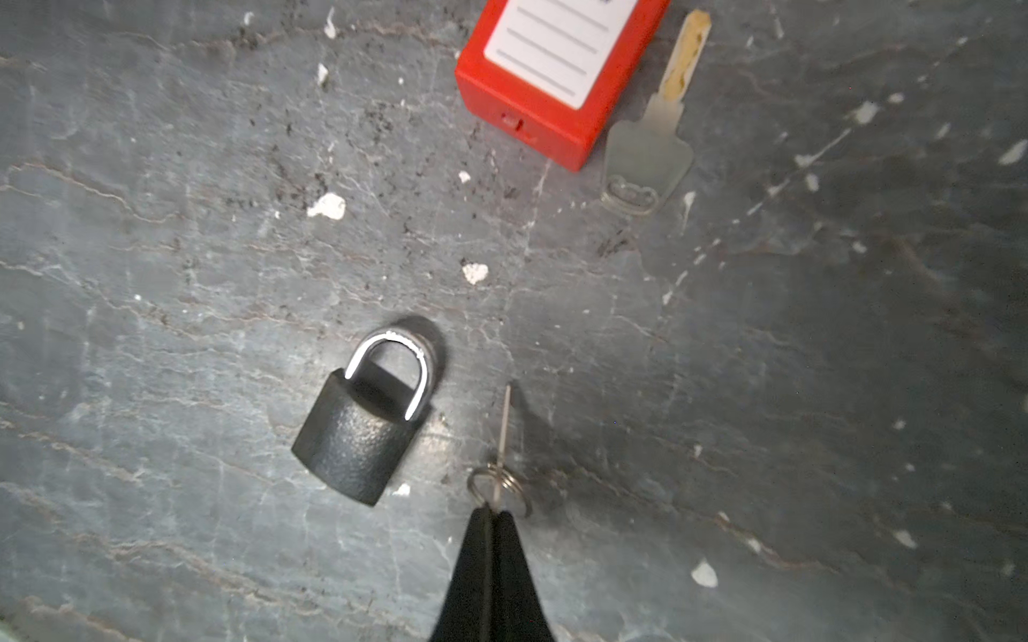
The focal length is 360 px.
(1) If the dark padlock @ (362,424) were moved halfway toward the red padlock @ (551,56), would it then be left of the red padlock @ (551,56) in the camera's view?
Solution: Yes
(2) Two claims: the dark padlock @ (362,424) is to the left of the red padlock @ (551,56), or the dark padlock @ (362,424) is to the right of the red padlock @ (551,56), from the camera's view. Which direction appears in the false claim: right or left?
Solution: Right
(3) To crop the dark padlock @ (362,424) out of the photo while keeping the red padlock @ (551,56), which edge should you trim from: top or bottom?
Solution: Bottom
